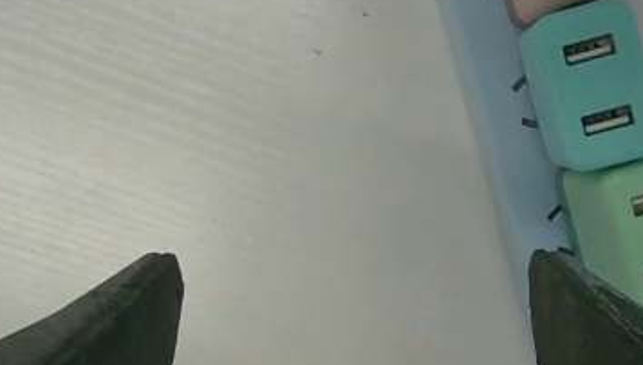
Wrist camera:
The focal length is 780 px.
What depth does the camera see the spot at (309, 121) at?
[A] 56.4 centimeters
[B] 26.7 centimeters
B

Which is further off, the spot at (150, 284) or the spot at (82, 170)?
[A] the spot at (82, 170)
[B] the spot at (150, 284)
A

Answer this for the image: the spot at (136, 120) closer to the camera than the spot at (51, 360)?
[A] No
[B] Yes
A

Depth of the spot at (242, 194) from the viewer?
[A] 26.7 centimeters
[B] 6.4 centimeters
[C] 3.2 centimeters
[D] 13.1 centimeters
A

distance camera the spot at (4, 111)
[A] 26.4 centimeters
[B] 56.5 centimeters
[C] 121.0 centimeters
A

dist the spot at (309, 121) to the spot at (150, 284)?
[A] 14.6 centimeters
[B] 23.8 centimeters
A

